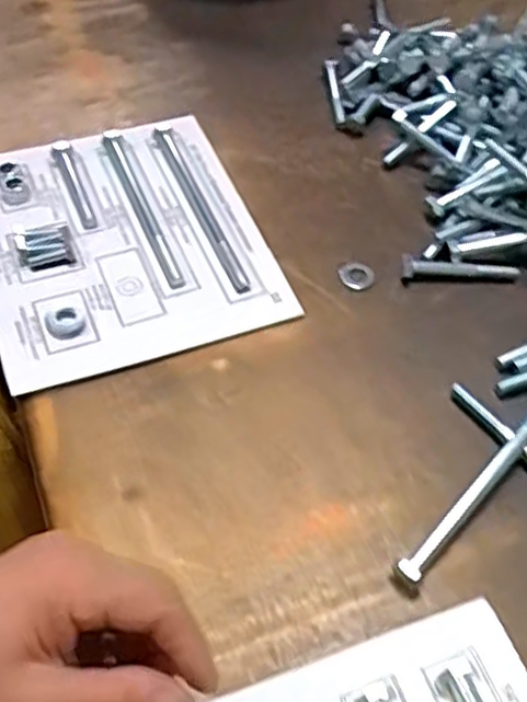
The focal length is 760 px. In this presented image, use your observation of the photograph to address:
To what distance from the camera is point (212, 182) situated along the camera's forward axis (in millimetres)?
583

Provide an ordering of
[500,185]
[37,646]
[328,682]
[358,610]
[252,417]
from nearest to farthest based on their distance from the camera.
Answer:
[37,646], [328,682], [358,610], [252,417], [500,185]

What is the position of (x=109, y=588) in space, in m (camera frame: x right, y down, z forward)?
(-0.057, 0.088, 0.285)

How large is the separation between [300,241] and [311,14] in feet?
1.040

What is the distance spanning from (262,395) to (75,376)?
0.115m

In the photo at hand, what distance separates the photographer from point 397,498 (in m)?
0.424

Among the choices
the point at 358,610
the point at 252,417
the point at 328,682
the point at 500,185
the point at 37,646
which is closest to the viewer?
the point at 37,646

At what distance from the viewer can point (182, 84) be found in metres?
0.659

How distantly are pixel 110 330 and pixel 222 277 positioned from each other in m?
0.084

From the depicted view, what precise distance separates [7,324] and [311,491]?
0.708 ft

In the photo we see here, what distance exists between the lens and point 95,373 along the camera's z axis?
0.469 metres

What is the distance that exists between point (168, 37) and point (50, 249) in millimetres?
304

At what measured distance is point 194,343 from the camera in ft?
1.598

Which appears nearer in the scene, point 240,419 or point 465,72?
point 240,419

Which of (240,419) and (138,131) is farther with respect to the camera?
(138,131)

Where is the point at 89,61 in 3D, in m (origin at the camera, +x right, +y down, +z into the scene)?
(-0.157, -0.261, 0.684)

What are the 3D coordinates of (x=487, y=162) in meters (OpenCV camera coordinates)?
(0.171, -0.144, 0.576)

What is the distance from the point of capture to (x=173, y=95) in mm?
647

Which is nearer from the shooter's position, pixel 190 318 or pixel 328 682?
pixel 328 682

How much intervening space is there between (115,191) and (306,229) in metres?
0.145

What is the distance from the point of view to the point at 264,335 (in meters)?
0.494

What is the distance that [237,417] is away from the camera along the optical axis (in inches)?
18.09

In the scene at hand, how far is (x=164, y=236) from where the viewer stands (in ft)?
1.760
